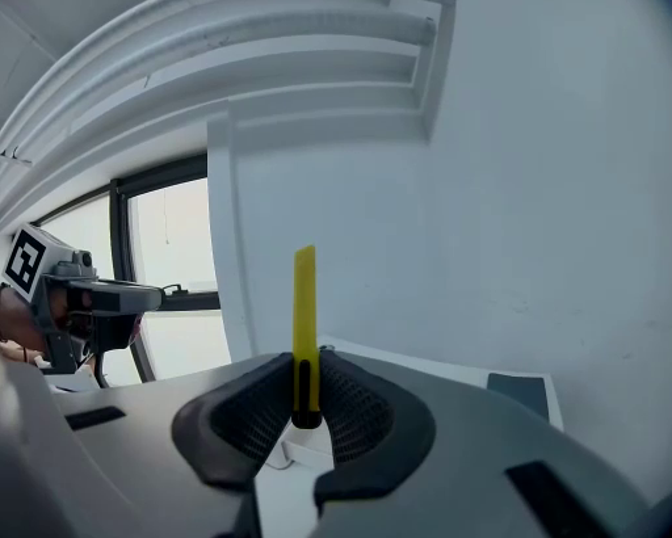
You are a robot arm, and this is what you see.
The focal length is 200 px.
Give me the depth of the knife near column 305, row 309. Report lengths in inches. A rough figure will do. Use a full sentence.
The camera is separated from the knife near column 305, row 309 by 4 inches.
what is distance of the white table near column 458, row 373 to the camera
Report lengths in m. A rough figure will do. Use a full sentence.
The distance from the camera to the white table near column 458, row 373 is 0.49 meters.
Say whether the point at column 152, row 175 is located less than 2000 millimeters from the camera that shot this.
Yes
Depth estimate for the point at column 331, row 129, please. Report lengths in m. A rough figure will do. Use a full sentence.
In camera coordinates, the point at column 331, row 129 has a depth of 0.77 meters.
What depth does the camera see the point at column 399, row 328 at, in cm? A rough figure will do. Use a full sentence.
In this image, the depth of the point at column 399, row 328 is roughly 90 centimeters.
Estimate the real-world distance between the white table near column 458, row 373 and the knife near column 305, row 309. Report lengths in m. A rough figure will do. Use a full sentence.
The knife near column 305, row 309 lies at a distance from the white table near column 458, row 373 of about 0.59 meters.
